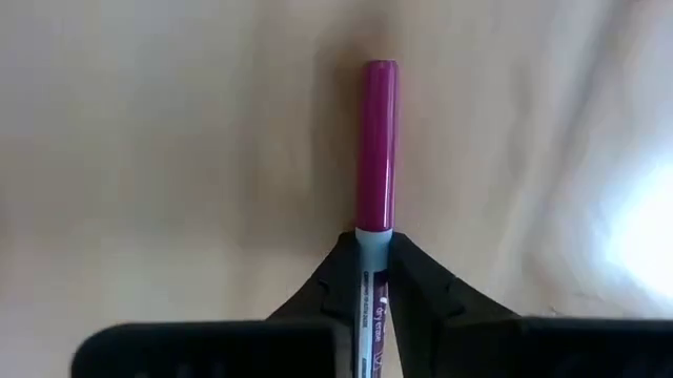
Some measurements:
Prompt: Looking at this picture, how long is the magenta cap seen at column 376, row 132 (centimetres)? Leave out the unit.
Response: 4.5

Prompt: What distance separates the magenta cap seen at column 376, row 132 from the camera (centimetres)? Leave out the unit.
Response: 9.1

